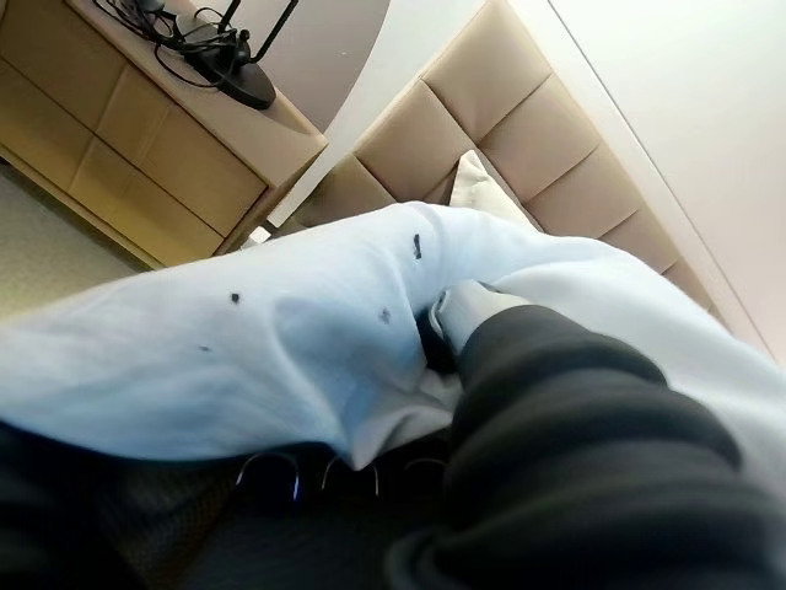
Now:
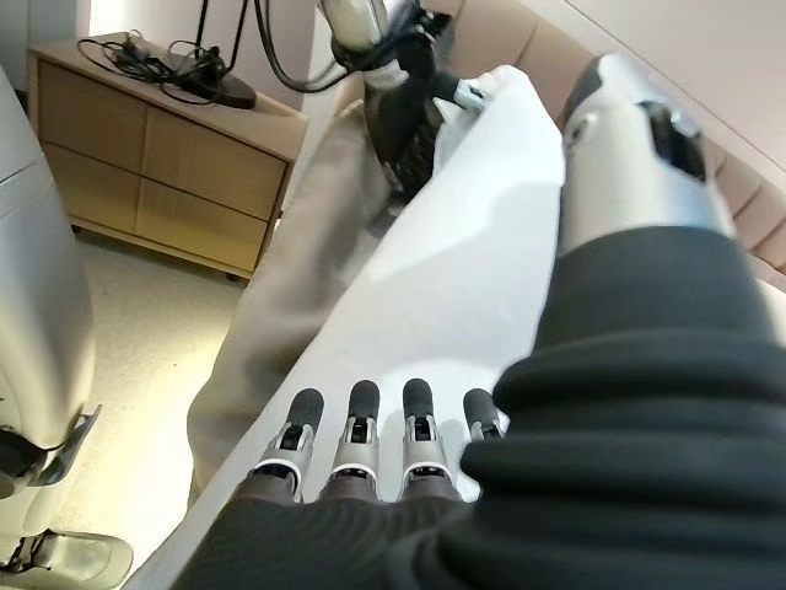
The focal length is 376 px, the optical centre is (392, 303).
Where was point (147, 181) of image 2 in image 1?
[100, 143]
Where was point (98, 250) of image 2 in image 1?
[19, 196]
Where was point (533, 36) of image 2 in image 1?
[599, 152]
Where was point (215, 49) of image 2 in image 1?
[244, 33]
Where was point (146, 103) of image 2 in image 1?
[126, 60]
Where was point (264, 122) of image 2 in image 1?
[266, 130]
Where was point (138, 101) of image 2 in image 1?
[116, 53]
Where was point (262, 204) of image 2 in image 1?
[225, 218]
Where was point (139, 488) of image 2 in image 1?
out of view
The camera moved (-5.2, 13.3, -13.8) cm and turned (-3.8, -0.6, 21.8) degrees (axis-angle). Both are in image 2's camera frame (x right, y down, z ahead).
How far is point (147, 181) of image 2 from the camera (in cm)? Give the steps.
In image 1: (100, 143)
Lens distortion: small
Corrected for the turn = (100, 143) rotated by (3.8, 0.6, -21.8) degrees = (57, 237)
Shift in x = 57 - 147 = -90 px
Pixels from centre = 57 - 392 = -335 px
Depth = (focal length * move right - pixels from centre * move ahead) / shift = (376 * (-5.2) - (-335) * (-13.8)) / (-90) = (-1955.2 - 4623) / (-90) = -6578.2 / (-90) = 73.1 cm
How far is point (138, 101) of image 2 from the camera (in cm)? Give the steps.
In image 1: (116, 53)
Lens distortion: small
Corrected for the turn = (116, 53) rotated by (3.8, 0.6, -21.8) degrees = (32, 144)
Shift in x = 32 - 138 = -106 px
Pixels from centre = 32 - 392 = -360 px
Depth = (focal length * move right - pixels from centre * move ahead) / shift = (376 * (-5.2) - (-360) * (-13.8)) / (-106) = (-1955.2 - 4968) / (-106) = -6923.2 / (-106) = 65.3 cm
